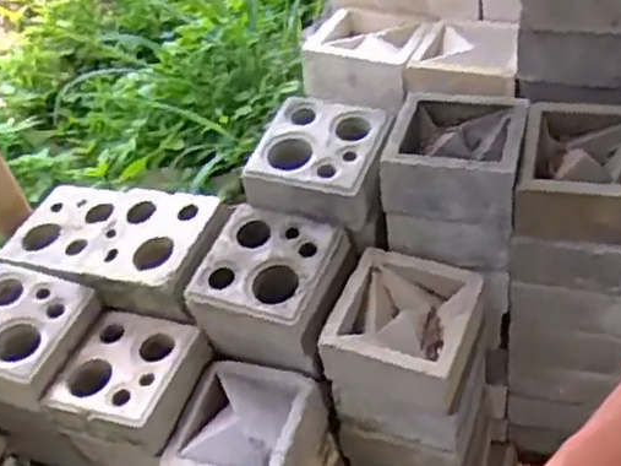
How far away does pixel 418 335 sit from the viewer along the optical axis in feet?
3.989

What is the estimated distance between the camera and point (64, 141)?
2.227 m

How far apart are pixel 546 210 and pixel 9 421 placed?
0.973m

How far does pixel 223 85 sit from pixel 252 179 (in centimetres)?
123.6

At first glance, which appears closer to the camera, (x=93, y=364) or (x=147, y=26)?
(x=93, y=364)

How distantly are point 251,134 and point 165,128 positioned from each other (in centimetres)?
24.4

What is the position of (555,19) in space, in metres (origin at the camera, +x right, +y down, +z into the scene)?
(0.399, -0.348, 1.274)

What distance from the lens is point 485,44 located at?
1.525 metres

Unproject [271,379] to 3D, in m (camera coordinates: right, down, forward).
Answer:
(-0.064, 0.239, 1.300)

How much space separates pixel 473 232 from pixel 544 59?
316 mm

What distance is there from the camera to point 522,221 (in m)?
1.180

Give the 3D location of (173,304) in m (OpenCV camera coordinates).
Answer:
(-0.222, 0.116, 1.298)

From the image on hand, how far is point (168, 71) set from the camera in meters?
2.342

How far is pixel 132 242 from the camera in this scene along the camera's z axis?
52.73 inches

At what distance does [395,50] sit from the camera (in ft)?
5.057

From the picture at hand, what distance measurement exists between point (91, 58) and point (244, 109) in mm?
487

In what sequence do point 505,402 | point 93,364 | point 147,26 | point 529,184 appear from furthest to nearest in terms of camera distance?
point 147,26, point 505,402, point 93,364, point 529,184

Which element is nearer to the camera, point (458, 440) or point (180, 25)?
point (458, 440)

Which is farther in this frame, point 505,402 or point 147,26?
point 147,26

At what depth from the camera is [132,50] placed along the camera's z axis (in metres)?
2.351

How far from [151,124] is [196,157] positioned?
6.16 inches

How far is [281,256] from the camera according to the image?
49.74 inches

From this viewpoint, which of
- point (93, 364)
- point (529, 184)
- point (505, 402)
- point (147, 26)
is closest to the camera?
point (529, 184)
